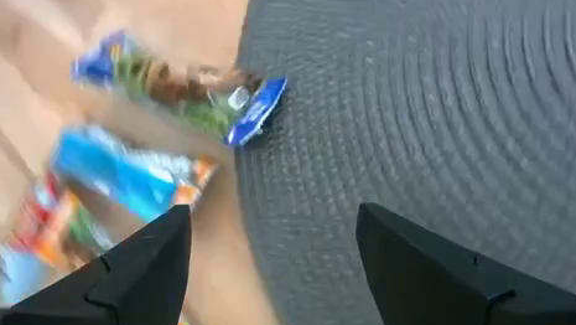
[request] How far is the spot at pixel column 275, row 70 from the spot at pixel column 72, row 30 in centimetres? A rough figure will do. Spell it out.
[reply] Eighteen centimetres
[request] how far away is the spot at pixel column 275, row 70 from the camera in this shot
Measure in centimetres. A rough figure will do. Spell it out.
[reply] Nineteen centimetres
[request] Between the spot at pixel column 437, row 117 and the spot at pixel column 21, row 290, what's the distance in centimetres? A rough figure will do. Spell it out.
[reply] Twenty-four centimetres
